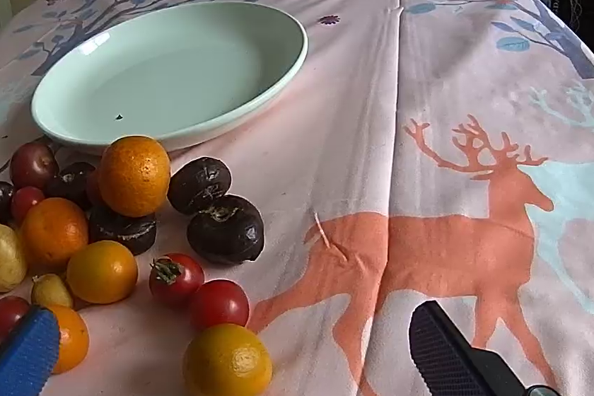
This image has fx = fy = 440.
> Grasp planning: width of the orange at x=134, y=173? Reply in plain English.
It measures about 4.2 cm.
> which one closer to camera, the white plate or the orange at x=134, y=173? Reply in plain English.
It looks like the orange is nearer.
